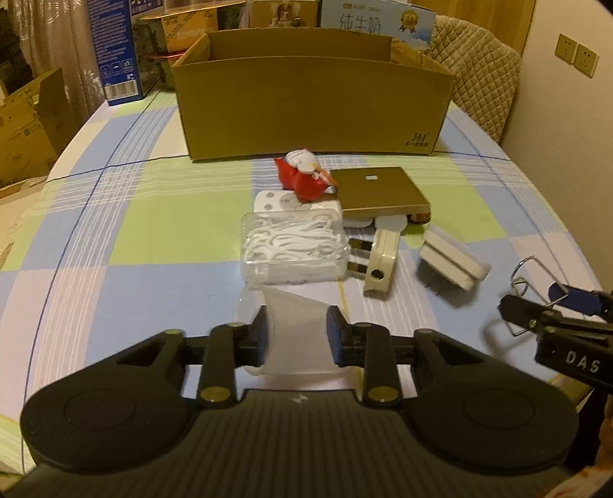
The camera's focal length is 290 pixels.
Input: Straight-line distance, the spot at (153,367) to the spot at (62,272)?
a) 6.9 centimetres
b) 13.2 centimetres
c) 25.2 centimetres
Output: c
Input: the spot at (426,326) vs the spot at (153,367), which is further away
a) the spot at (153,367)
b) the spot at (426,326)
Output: b
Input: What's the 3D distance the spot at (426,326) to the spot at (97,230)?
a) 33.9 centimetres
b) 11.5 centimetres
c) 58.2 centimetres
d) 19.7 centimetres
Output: a
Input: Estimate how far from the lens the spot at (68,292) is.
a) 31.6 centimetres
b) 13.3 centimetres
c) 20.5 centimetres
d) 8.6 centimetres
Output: c
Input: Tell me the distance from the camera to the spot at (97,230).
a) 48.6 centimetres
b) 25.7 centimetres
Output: b
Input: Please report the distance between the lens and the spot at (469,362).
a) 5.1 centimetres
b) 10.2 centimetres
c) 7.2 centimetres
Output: c
